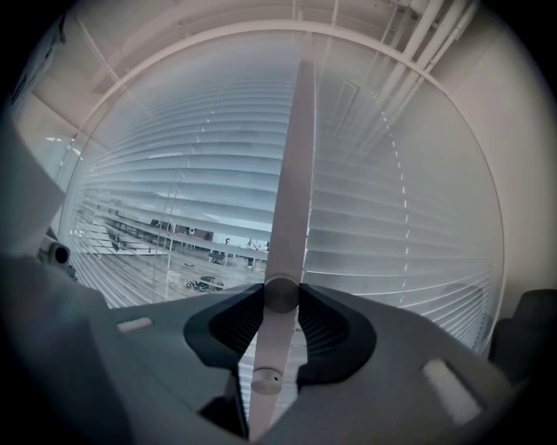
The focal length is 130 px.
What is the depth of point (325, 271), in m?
0.14
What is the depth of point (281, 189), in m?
0.12
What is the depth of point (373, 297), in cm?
13.2
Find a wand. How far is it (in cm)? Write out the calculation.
Position in the image: (294, 156)
Endpoints: (268, 247), (306, 252)
Size in pixels = √((306 − 268)² + (252 − 247)²) = 38 px
True size ≈ 3.2 cm
Depth = focal length × true size / size in pixels = 130 × 3.2 / 38 = 10.9 cm
